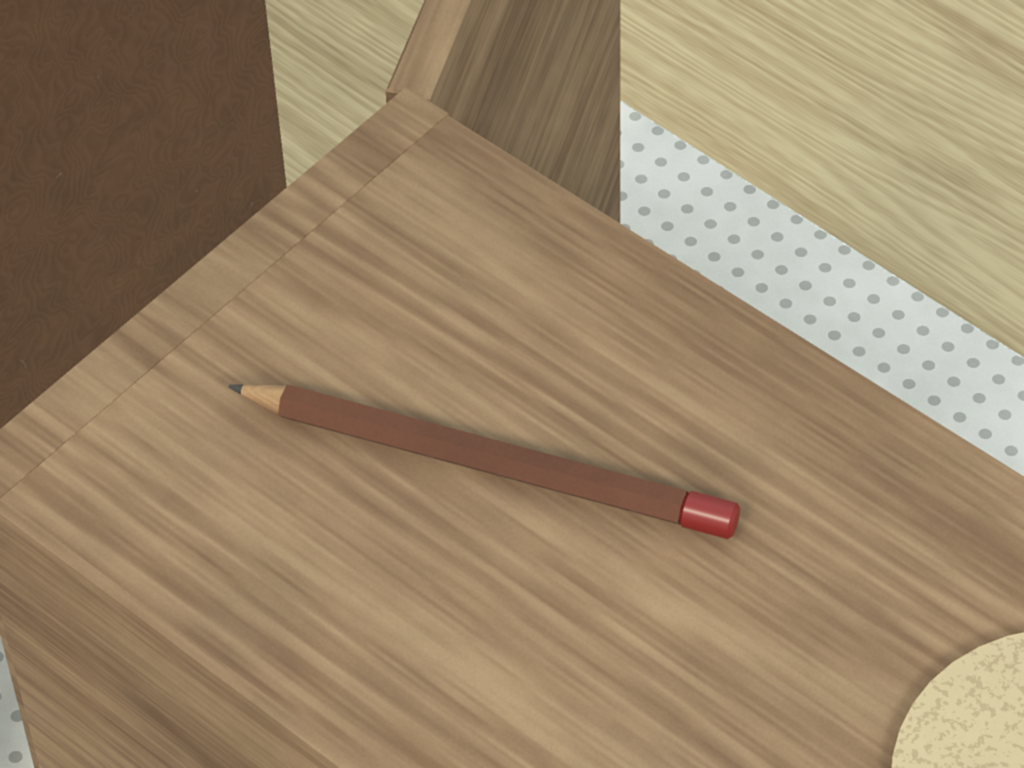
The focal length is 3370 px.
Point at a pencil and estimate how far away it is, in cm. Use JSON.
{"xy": [499, 458], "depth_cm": 92.1}
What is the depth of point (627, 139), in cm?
142.2
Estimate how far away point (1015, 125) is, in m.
2.31
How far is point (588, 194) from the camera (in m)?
1.30
